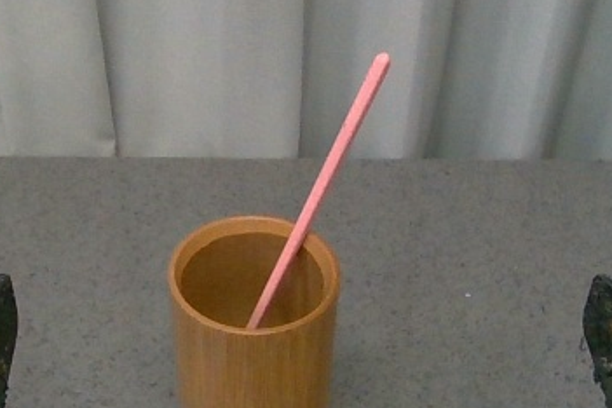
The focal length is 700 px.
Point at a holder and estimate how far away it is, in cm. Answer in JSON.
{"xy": [257, 384], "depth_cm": 30.8}
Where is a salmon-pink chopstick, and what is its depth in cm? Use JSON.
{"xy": [321, 185], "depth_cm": 33.6}
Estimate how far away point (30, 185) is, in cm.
60.1
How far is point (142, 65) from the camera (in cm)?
62.1
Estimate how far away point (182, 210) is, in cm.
57.1
